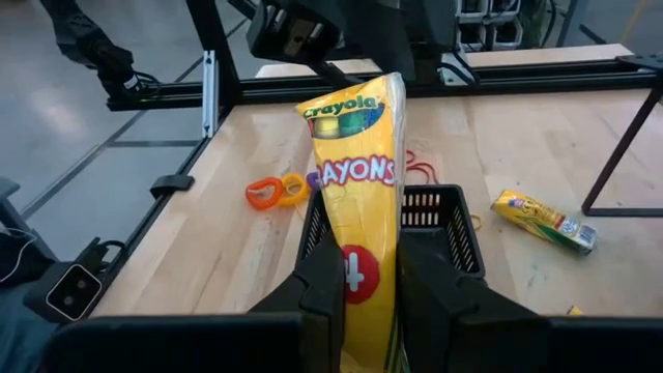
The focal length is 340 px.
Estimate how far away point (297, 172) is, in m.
0.475
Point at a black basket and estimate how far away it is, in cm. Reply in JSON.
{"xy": [436, 221], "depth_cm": 36.4}
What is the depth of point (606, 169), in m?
0.326
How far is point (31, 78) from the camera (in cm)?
323.7
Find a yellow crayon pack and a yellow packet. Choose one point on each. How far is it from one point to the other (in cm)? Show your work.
Yellow crayon pack: pixel (355, 117), depth: about 10.1 cm
Yellow packet: pixel (546, 223), depth: about 33.2 cm
Offset across the image: about 21.4 cm
Depth offset = 33.2 - 10.1 = 23.1 cm
Distance = sqrt(offset across the image^2 + depth offset^2) = sqrt(21.4^2 + 23.1^2) = 31.5 cm
